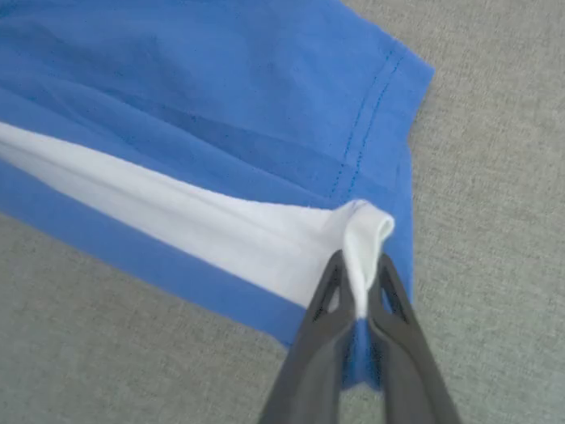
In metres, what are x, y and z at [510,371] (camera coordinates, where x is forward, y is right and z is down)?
(0.128, 0.080, 0.056)

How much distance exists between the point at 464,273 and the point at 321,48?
0.107 m

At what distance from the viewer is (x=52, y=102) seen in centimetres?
18.4

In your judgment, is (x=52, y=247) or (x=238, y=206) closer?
(x=238, y=206)

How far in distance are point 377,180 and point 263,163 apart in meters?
0.045

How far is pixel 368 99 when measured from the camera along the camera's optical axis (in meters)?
0.161

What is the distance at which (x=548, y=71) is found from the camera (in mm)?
163

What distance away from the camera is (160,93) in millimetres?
179

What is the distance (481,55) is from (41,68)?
0.655 ft

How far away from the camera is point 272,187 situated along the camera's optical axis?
0.152 metres

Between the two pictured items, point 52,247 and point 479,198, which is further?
point 52,247

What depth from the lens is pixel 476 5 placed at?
0.182 m

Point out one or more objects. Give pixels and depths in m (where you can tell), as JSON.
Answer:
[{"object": "garment", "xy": [151, 95], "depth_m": 0.180}, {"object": "leg hem", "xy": [361, 258]}]

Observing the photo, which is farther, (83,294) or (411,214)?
(83,294)

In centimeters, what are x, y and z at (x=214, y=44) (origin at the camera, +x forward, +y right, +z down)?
(17.9, -2.8, -7.2)

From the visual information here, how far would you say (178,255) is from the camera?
0.149m

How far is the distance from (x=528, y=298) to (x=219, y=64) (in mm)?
154

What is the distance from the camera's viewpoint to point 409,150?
159 millimetres
